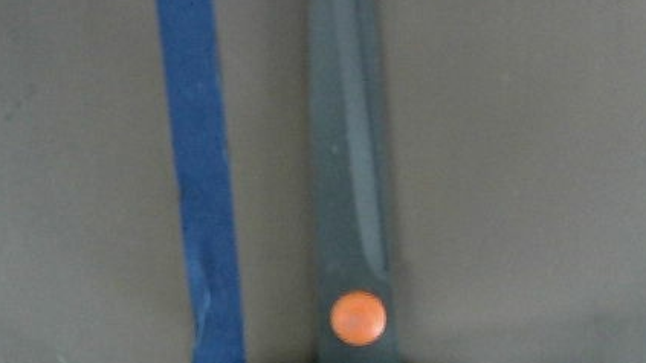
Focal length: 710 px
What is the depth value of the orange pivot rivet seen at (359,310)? around 13 centimeters
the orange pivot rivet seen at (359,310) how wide around 1 centimeter
